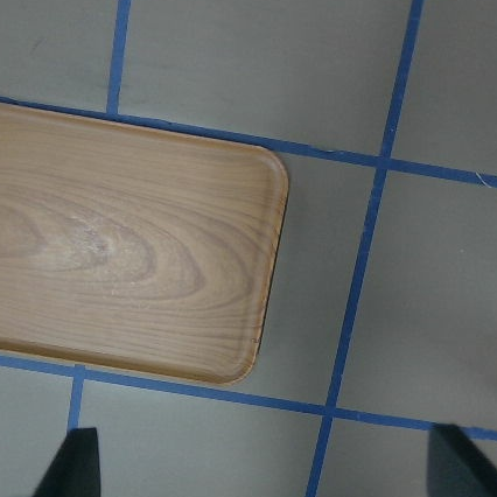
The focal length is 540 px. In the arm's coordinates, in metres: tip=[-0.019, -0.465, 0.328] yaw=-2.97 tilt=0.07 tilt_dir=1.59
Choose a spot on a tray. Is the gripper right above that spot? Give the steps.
Tray: pixel (93, 240)
Where the gripper would land: (235, 244)
Error right in the image: about -0.129 m
Error up in the image: about 0.004 m
Image right, in the arm's axes = (cos(yaw), sin(yaw)) = (cos(-2.97), sin(-2.97)) = (-0.985, -0.171)
Image up, in the arm's axes = (-sin(yaw), cos(yaw)) = (0.171, -0.985)
Move = error right * image right + error up * image up = -0.129 * (-0.985, -0.171) + 0.004 * (0.171, -0.985) = (0.128, 0.018) m
Target = tip + move = (-0.019, -0.465) + (0.128, 0.018) = (0.109, -0.447) m
Length of the move = sqrt(0.128^2 + 0.018^2) = 0.129 m
Lined up (within 0.02 m)? 0.129 >= 0.02, so no
